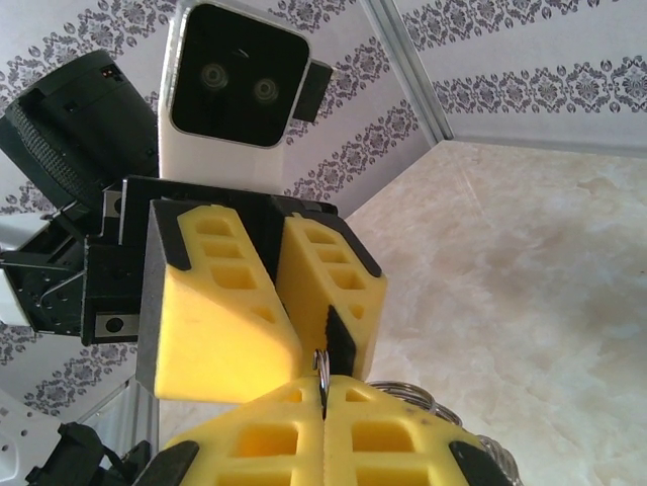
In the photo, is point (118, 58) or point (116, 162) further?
point (118, 58)

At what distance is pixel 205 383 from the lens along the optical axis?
96mm

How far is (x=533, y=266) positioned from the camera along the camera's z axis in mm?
434

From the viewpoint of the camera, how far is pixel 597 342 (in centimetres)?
33.4

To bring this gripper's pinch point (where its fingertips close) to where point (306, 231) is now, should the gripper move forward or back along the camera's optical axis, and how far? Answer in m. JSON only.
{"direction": "forward", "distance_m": 0.046}

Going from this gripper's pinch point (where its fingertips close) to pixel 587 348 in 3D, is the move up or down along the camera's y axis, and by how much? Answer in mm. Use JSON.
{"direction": "down", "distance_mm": 51}

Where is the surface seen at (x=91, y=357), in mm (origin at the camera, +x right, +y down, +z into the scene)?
(-428, 204, 727)

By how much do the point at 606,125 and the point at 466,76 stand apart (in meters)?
0.242

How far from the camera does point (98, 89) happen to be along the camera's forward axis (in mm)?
184

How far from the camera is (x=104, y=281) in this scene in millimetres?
140

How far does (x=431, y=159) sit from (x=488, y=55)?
0.207 meters

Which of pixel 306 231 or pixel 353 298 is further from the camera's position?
pixel 306 231

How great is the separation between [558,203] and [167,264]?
0.512 m

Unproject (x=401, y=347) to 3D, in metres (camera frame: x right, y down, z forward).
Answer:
(0.089, 0.114, 0.451)

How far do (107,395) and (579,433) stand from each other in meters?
0.773

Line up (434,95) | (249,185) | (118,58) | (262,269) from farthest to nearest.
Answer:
(434,95)
(118,58)
(249,185)
(262,269)

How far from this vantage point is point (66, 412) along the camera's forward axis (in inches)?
28.98

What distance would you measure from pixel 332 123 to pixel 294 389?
2.402 feet

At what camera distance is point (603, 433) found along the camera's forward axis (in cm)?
28.5

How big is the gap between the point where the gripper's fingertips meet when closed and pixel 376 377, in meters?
0.366

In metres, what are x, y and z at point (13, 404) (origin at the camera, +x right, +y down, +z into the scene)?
(-0.326, 0.165, 0.413)

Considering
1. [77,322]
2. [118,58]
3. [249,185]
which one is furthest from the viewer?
[118,58]

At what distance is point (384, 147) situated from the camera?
0.820m

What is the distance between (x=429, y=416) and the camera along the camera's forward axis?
72mm

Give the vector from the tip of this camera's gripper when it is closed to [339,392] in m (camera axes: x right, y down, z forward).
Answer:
(0.003, -0.006, -0.012)

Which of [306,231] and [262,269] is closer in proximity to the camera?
[262,269]

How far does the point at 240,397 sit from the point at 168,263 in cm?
3.6
